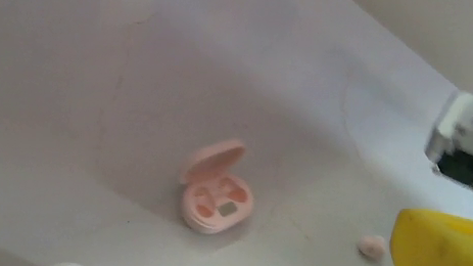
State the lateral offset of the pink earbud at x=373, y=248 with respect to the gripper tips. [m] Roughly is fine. 0.16 m to the right
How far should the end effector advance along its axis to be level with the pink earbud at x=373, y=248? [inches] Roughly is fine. 7 in
